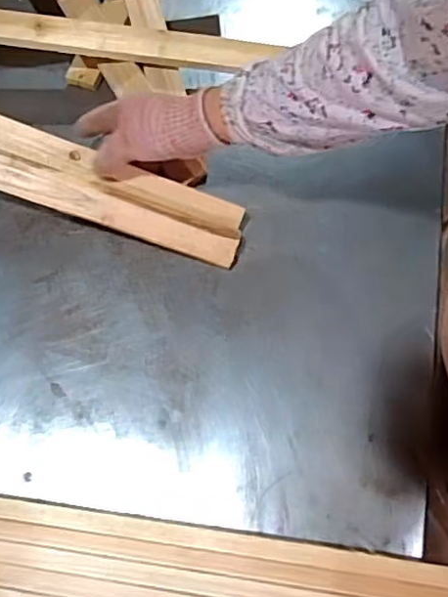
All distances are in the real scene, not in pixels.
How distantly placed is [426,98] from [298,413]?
1.017 ft

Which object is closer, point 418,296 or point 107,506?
point 107,506

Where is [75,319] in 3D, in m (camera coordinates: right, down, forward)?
(-0.153, 0.018, 0.578)

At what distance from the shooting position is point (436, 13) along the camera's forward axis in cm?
30.2

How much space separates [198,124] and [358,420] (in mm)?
308

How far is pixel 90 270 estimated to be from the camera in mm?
594

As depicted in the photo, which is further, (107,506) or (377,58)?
(107,506)

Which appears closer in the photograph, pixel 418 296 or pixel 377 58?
pixel 377 58

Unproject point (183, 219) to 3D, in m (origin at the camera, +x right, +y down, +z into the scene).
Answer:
(-0.042, -0.084, 0.572)

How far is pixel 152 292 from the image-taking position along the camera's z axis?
23.03 inches

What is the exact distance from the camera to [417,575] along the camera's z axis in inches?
19.10

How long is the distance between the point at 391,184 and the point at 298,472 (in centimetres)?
30.9

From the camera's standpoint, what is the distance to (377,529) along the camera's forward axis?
0.53 metres

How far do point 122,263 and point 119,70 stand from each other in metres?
0.23

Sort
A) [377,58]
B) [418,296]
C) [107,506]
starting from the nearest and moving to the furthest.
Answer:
1. [377,58]
2. [107,506]
3. [418,296]

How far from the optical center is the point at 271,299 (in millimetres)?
592

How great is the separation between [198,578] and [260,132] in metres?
0.36

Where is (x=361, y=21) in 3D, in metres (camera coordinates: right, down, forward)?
(0.095, -0.192, 0.376)

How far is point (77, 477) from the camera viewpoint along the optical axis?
0.54m

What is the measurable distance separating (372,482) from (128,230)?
0.32 meters

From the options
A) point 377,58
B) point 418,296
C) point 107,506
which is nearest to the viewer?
point 377,58

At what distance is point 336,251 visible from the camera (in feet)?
1.99

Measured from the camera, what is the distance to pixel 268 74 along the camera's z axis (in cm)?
44.0
